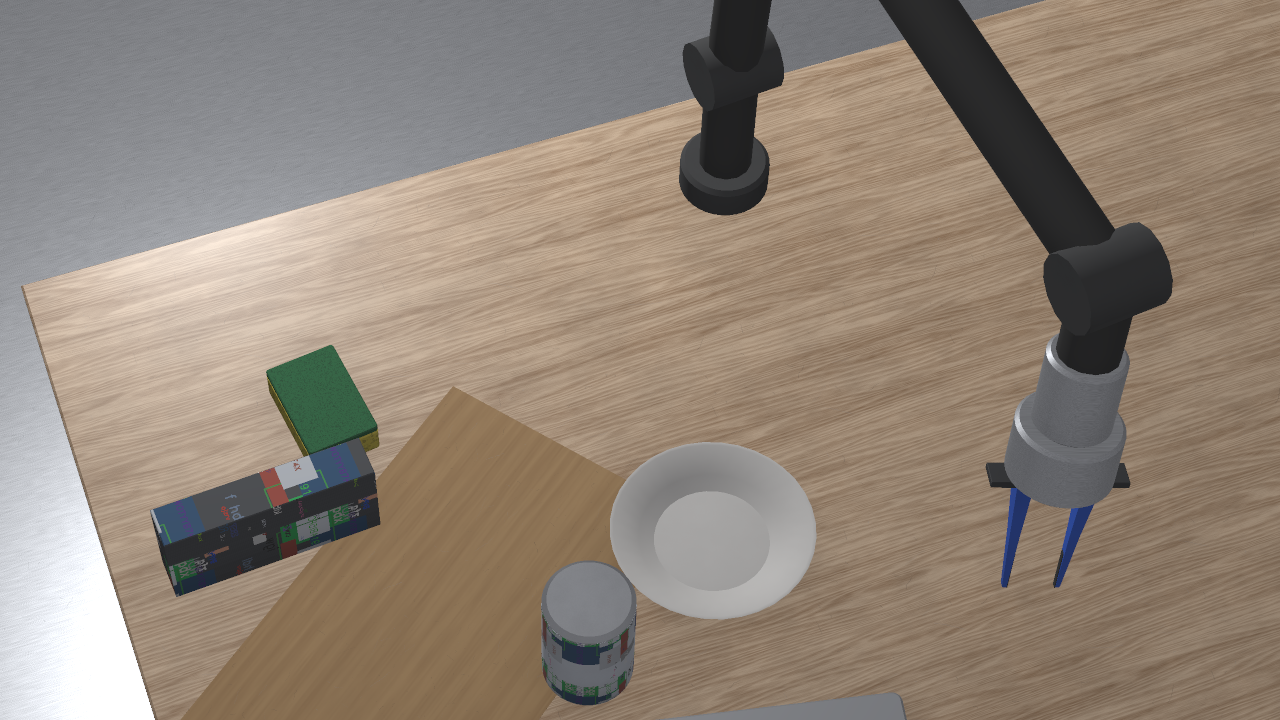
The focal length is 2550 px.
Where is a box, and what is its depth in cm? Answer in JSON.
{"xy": [266, 517], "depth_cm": 204.7}
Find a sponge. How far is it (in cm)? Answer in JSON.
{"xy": [321, 402], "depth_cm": 216.0}
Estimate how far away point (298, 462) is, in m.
2.066
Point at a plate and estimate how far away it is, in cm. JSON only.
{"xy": [713, 530], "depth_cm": 213.0}
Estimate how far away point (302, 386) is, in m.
2.169
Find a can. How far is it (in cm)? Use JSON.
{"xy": [588, 632], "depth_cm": 195.1}
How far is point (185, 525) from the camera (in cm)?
202.9
